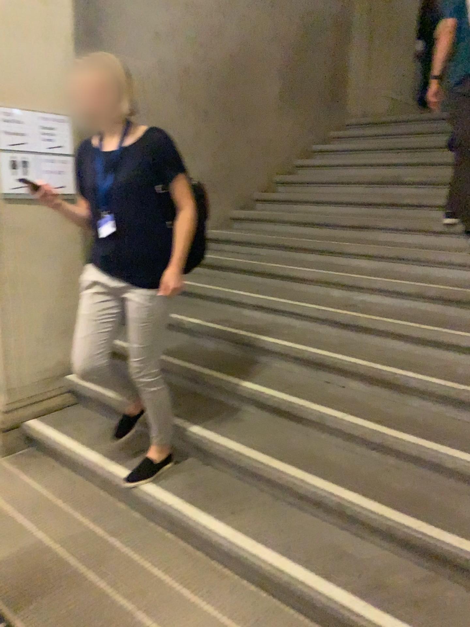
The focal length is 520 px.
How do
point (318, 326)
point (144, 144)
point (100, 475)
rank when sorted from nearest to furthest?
1. point (144, 144)
2. point (100, 475)
3. point (318, 326)

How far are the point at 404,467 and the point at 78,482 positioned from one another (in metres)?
1.56

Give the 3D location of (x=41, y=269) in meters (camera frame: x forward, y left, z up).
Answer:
(2.96, 1.10, 0.21)

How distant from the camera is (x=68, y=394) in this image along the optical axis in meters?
3.09

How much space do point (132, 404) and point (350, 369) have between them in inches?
45.0

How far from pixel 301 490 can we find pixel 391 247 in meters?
1.93

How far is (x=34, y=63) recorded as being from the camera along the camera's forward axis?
2.70m

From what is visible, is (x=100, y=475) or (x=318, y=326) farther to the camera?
(x=318, y=326)

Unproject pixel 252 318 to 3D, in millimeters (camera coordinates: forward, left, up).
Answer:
(3340, -117, -76)

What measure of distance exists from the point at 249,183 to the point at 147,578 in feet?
11.2

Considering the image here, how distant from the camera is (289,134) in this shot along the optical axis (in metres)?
4.89

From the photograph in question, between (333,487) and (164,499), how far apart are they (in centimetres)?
71

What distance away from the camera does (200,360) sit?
310 centimetres

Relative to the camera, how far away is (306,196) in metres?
4.41

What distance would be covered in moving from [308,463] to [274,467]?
0.50 ft

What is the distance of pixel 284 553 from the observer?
6.24 ft

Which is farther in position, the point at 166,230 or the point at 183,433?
the point at 183,433

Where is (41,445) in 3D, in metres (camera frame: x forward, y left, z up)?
(2.79, 1.03, -0.75)

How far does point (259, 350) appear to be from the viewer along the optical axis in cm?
303

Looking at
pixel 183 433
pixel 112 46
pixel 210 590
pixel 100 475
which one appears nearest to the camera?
pixel 210 590

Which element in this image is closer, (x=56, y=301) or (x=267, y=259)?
(x=56, y=301)

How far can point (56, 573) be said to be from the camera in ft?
6.52

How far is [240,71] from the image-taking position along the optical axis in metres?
4.32
